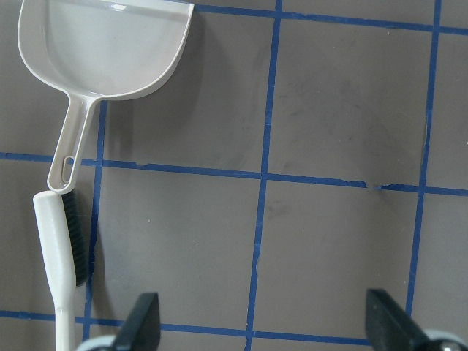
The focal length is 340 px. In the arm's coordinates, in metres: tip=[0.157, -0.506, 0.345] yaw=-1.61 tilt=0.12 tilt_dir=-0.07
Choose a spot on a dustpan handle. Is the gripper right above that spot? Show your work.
Dustpan handle: pixel (62, 177)
Spot straight below the gripper: (243, 221)
Offset right in the image: about -0.240 m
Offset up in the image: about 0.068 m
Image right, in the arm's axes = (cos(yaw), sin(yaw)) = (cos(-1.61), sin(-1.61)) = (-0.039, -0.999)
Image up, in the arm's axes = (-sin(yaw), cos(yaw)) = (0.999, -0.039)
Move = offset right * image right + offset up * image up = -0.240 * (-0.039, -0.999) + 0.068 * (0.999, -0.039) = (0.077, 0.237) m
Goal = tip + move = (0.157, -0.506) + (0.077, 0.237) = (0.234, -0.269) m
Length of the move = sqrt(0.077^2 + 0.237^2) = 0.249 m
Lined up (within 0.02 m)? 0.249 >= 0.02, so no
